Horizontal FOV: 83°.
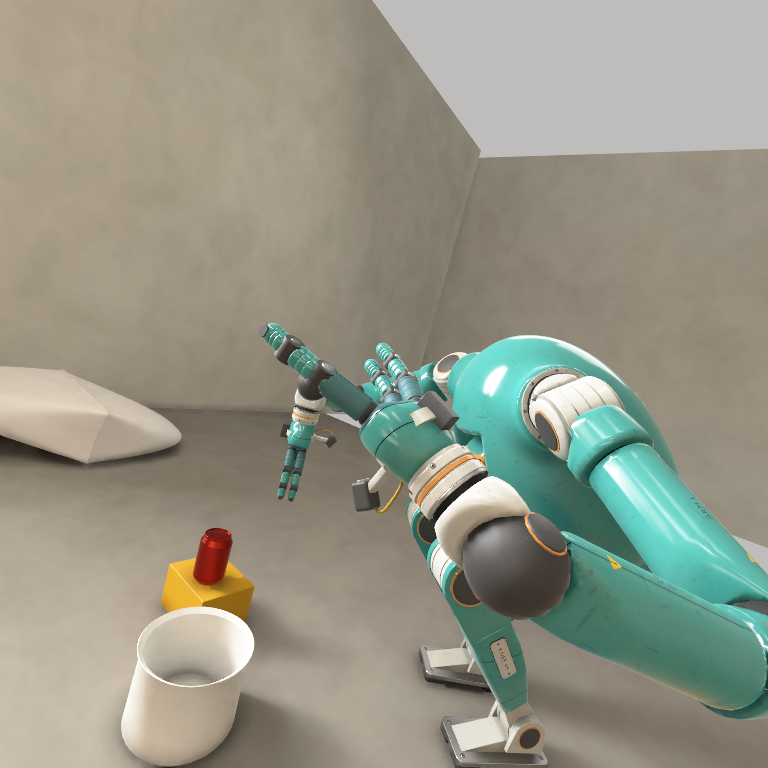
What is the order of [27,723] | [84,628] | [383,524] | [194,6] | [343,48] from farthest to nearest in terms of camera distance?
[343,48]
[194,6]
[383,524]
[84,628]
[27,723]

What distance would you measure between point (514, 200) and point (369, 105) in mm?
2023

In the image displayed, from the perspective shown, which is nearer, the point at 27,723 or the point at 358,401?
the point at 358,401

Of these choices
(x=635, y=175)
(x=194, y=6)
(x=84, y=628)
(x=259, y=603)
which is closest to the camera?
(x=84, y=628)

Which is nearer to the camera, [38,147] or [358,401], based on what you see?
[358,401]

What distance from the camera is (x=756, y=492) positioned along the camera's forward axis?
11.072 ft

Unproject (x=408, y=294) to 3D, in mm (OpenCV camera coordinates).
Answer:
(248, -905, 4399)

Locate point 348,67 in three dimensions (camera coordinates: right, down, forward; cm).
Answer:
(-25.1, -223.7, 307.5)

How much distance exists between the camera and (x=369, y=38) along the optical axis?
3153 millimetres

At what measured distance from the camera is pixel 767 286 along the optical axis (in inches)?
135.26

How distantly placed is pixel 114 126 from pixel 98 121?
2.70 inches

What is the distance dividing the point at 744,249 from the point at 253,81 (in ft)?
12.745

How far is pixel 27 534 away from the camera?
1.140 metres

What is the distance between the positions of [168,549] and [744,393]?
4151 mm

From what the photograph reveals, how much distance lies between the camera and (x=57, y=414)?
5.037 ft

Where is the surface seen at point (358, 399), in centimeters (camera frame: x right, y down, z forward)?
(-2.0, 1.2, 34.0)

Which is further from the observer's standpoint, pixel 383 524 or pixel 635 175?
pixel 635 175

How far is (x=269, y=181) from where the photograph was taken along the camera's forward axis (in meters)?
2.820

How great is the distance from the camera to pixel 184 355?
2.675 m

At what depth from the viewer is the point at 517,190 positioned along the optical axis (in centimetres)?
465.1

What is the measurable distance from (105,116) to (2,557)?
1997 millimetres

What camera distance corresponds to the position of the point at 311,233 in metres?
3.207

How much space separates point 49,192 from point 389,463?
2.407 metres
